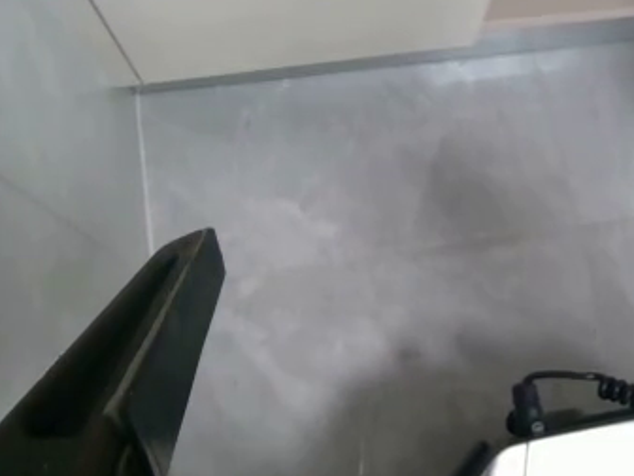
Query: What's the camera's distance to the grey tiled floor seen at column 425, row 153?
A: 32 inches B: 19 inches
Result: A
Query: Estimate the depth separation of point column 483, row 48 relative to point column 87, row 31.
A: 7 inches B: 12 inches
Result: A
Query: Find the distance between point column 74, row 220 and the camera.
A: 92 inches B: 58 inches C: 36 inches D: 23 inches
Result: D
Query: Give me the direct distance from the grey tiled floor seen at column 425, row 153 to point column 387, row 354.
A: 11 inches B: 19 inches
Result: A
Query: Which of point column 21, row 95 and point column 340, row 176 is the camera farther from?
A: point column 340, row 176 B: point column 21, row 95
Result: A
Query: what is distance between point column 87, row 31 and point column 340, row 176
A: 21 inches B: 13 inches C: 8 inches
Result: B
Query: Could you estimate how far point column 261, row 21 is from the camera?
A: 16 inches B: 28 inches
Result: B
